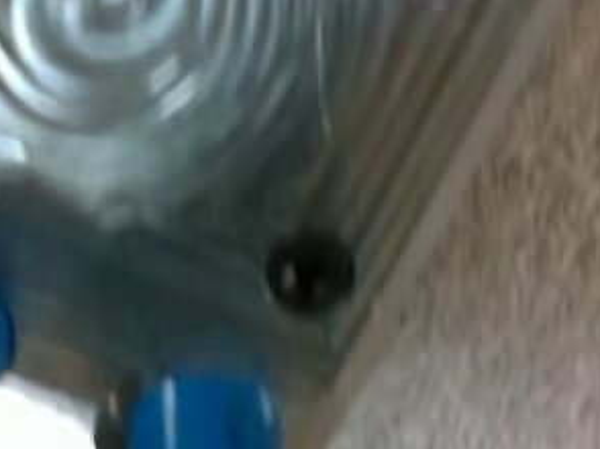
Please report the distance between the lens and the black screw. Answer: 147 millimeters
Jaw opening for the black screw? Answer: 10 millimeters
